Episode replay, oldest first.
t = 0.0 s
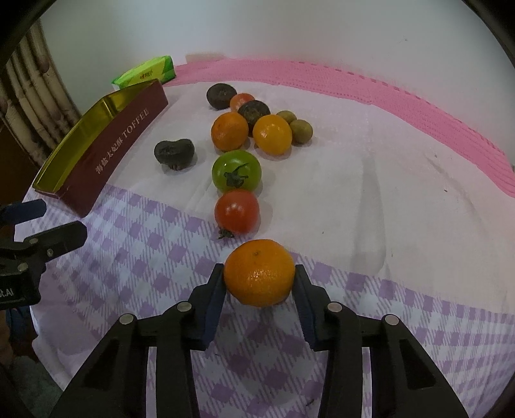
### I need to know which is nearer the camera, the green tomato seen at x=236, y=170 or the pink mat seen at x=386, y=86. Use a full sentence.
Comparing the green tomato seen at x=236, y=170 with the pink mat seen at x=386, y=86, the nearer to the camera is the green tomato.

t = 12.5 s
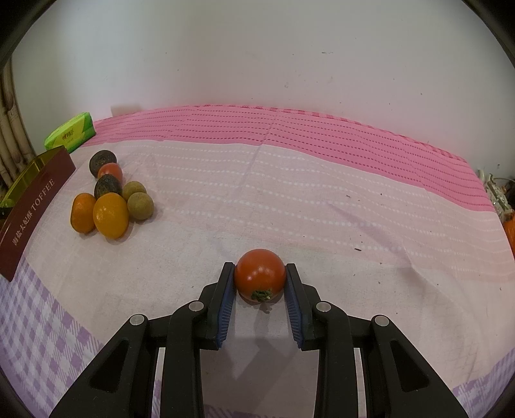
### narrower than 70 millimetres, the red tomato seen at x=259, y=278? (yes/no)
yes

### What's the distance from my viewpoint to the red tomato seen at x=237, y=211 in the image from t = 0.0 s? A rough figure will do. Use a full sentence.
Relative to the camera, the red tomato seen at x=237, y=211 in the image from t = 0.0 s sits at a depth of 126 millimetres.

